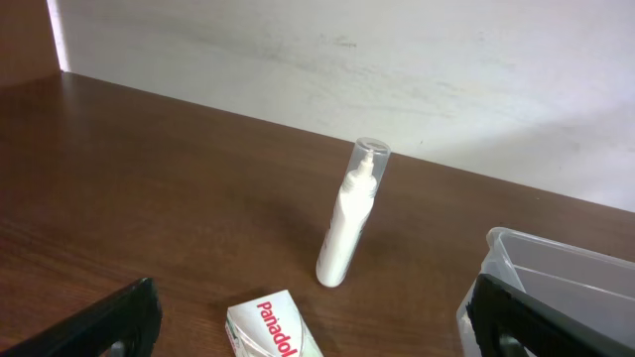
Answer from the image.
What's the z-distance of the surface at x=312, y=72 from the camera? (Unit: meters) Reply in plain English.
Roughly 0.583 meters.

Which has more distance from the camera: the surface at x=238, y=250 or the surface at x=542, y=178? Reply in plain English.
The more distant is the surface at x=542, y=178.

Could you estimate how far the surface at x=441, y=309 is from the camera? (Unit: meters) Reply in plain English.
The depth is 0.317 meters.

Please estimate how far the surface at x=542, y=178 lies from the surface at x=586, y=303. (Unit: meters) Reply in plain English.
Around 0.402 meters, point to point.

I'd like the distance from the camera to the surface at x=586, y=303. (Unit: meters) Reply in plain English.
The surface at x=586, y=303 sits about 0.289 meters away.

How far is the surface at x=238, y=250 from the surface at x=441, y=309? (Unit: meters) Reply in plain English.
I'd say 0.210 meters.

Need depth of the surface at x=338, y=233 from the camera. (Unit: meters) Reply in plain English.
0.277 meters or so.

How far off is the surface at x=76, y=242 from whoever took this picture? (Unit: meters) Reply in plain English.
Roughly 0.293 meters.

